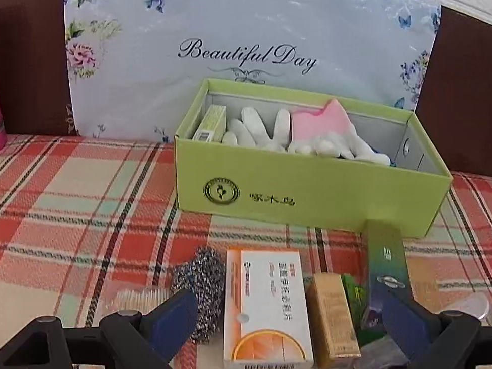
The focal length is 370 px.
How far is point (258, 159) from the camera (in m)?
0.340
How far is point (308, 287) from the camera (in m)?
0.331
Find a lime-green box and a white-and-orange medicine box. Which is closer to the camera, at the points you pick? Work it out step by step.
Lime-green box: at (220, 179), depth ≈ 35.6 cm
White-and-orange medicine box: at (267, 334), depth ≈ 26.7 cm
Depths: 26.7 < 35.6
Answer: white-and-orange medicine box
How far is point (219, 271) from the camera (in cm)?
29.0
